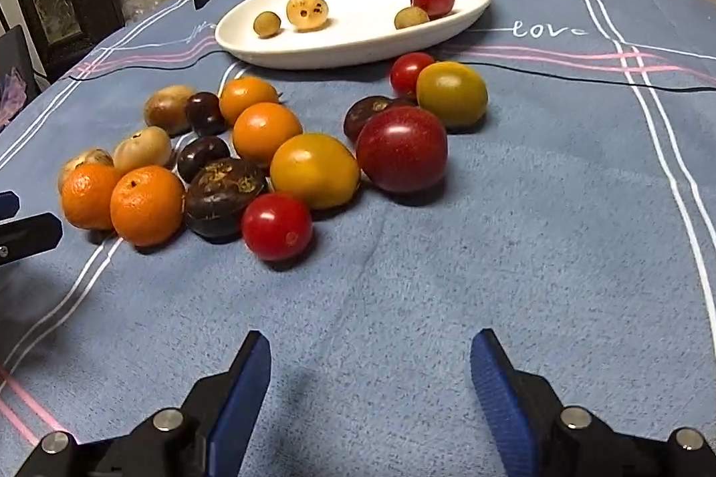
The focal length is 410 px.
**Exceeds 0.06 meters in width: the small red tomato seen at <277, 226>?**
No

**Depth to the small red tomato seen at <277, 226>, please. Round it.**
Maybe 6 inches.

